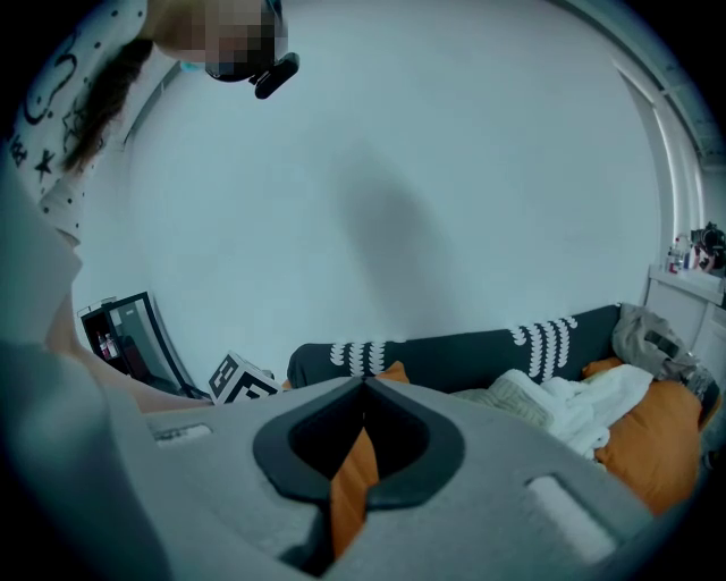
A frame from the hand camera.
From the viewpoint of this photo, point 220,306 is 0.649 metres away.
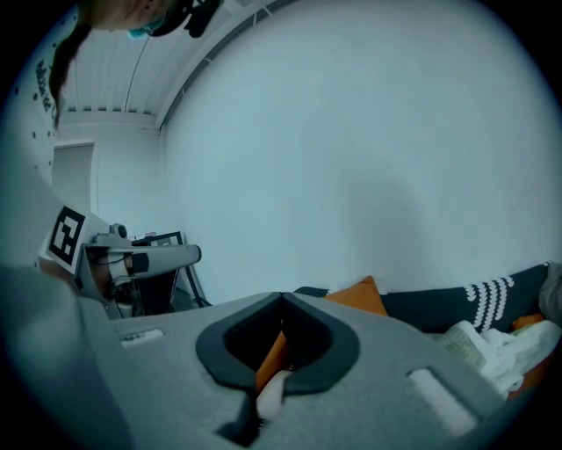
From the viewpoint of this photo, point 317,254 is 0.543 metres away.
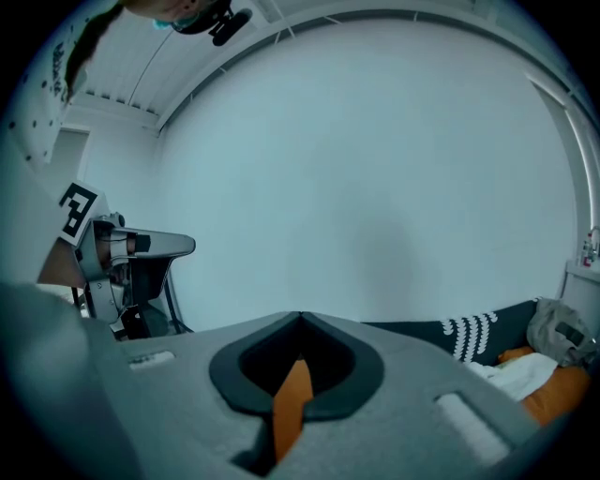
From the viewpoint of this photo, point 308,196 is 0.570 metres away.
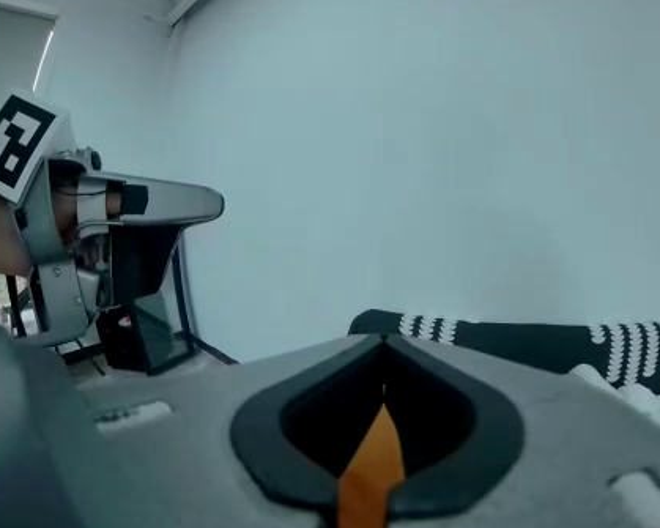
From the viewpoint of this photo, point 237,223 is 1.185 metres away.
